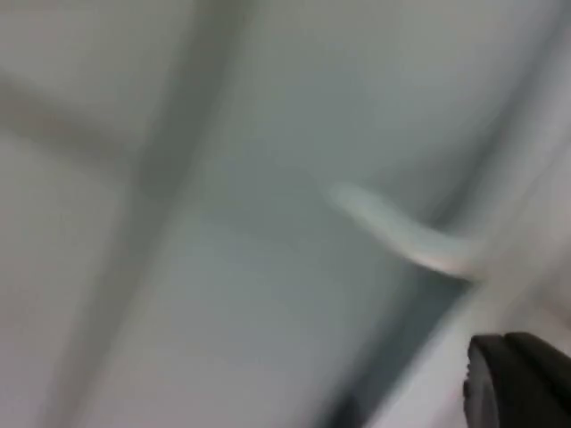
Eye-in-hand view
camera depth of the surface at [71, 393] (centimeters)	21
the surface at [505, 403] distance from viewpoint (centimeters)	9
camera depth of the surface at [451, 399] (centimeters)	20
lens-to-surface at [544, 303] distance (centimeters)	19
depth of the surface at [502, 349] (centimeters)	11
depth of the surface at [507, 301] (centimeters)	19
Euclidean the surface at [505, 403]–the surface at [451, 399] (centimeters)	11
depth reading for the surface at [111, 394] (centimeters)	21
